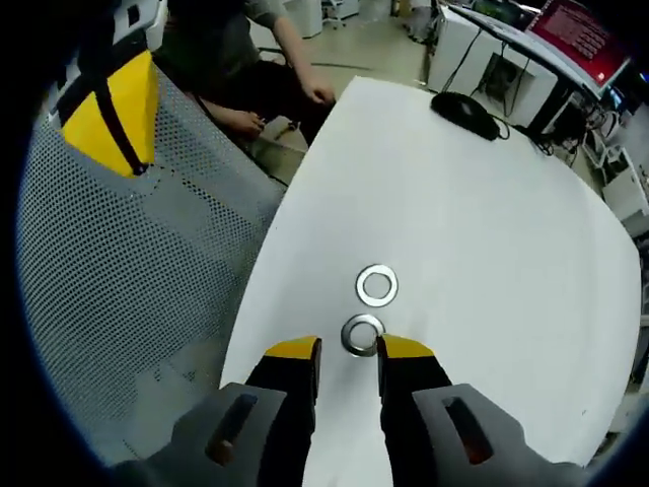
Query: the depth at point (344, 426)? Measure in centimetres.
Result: ~13.8cm
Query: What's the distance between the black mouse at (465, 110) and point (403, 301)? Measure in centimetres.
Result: ~28.1cm
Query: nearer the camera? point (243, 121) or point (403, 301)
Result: Point (403, 301)
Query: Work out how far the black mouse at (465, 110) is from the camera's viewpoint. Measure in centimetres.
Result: ~22.7cm
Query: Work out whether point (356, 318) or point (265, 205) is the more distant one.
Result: Point (265, 205)
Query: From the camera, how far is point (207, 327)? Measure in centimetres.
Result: ~17.5cm
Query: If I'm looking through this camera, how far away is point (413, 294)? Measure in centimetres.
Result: ~17.5cm
